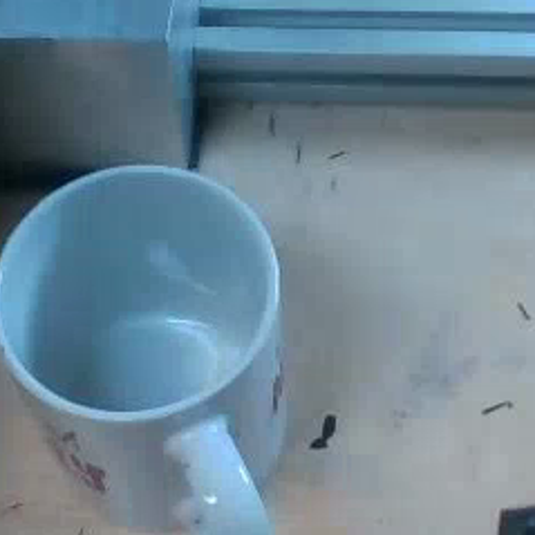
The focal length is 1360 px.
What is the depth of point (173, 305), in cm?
45.2
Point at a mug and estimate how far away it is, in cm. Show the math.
Pixel: (133, 312)
Endpoints: (136, 166), (136, 524)
Span in the image = 524 − 166 = 358 px
Actual span ≈ 11.4 cm
Depth = focal length × actual span / span in the image = 1360 × 11.4 / 358 = 43.3 cm
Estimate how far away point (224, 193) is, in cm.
38.6
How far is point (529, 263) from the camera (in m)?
0.46
